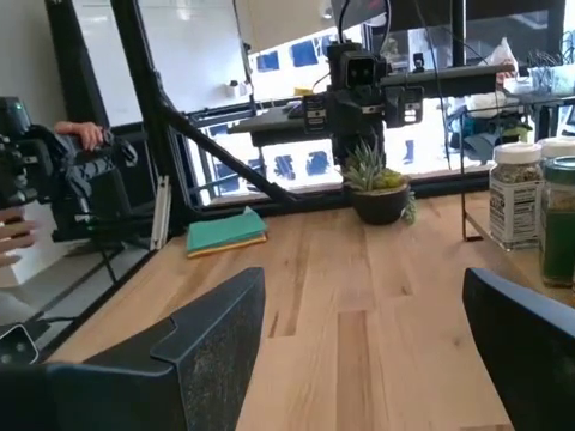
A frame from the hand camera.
gripper advance to level with the white lid located at column 518, row 153	280 millimeters
the white lid located at column 518, row 153 horizontal side vs hand	right
the jar located at column 574, row 207 lateral displacement	right by 183 millimeters
jaw tip to the green lid located at column 570, row 169 distance	267 millimeters
